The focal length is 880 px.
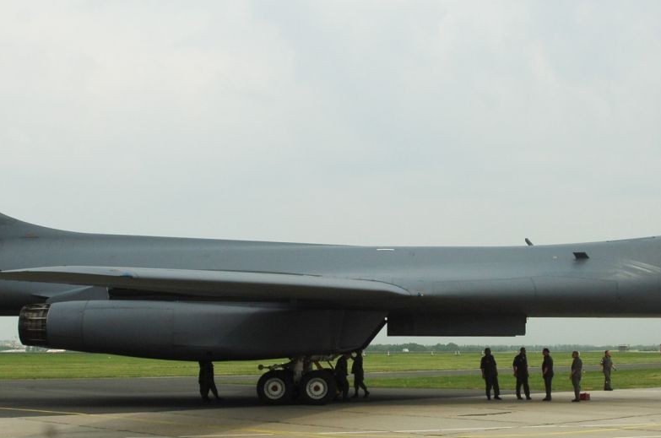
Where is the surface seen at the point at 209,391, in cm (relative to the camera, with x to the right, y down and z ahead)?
(-251, 362, 1836)

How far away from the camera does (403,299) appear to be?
14.8 metres

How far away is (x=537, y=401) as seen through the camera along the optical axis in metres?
17.2

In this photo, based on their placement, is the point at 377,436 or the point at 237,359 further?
the point at 237,359

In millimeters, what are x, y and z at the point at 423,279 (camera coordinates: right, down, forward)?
(1678, 1107, 15696)

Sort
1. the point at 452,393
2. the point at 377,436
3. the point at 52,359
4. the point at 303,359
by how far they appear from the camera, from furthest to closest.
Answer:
the point at 52,359, the point at 452,393, the point at 303,359, the point at 377,436

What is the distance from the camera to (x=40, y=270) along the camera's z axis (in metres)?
10.8

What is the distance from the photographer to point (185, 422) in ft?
42.7

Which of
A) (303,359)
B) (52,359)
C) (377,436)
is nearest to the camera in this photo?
(377,436)

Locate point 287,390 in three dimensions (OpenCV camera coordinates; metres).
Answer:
(-0.78, 3.16, 16.03)

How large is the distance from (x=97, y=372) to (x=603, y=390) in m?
22.7

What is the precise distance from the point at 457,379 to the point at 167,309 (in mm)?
14113

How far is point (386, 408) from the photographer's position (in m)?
15.2

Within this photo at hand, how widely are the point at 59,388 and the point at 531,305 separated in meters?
13.4

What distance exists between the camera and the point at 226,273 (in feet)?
42.7

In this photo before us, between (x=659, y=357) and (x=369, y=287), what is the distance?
64.4m

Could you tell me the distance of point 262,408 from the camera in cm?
1546

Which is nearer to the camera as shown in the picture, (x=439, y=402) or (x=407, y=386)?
(x=439, y=402)

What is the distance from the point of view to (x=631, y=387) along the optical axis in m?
22.0

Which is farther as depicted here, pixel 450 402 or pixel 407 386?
pixel 407 386

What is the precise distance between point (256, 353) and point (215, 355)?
0.69 metres

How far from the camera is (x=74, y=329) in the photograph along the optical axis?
14627 mm

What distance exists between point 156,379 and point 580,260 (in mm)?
18043
